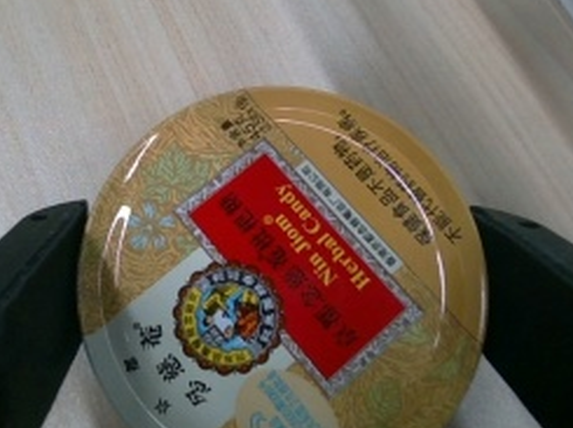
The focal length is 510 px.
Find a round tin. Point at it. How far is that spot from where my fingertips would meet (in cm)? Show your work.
Where the fingertips would meet: pixel (263, 223), depth ≈ 11.2 cm
Round tin: pixel (284, 281), depth ≈ 8.7 cm
Ahead = object depth - fingertip depth = 8.7 - 11.2 = -2.5 cm
Right of the fingertips ≈ 0.1 cm
Down from the fingertips ≈ 0.8 cm
Distance = √(ahead² + right² + down²) = √((-2.5)² + 0.1² + 0.8²) = 2.6 cm
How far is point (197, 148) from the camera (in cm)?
9.3
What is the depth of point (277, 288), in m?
0.09
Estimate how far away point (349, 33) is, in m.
0.12
